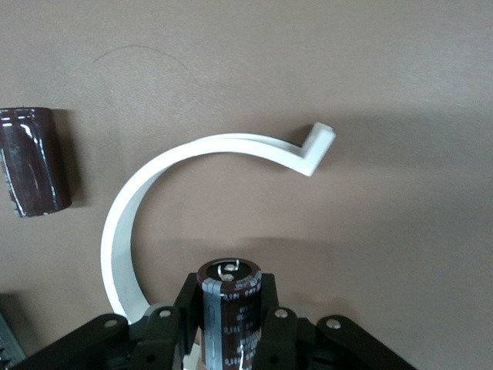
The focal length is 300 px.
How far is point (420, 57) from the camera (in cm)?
16.1
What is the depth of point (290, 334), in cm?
10.3
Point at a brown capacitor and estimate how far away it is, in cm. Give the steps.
Pixel: (29, 146)
Edge pixels: (20, 108), (43, 213)
Apparent size = √((43 − 20)² + (213 − 108)²) = 107 px
Physical size ≈ 6.1 cm
Depth = focal length × physical size ÷ apparent size = 300 × 6.1 ÷ 107 = 17.1 cm
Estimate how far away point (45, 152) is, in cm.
17.3
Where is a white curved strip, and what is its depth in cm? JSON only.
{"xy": [125, 296], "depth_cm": 19.2}
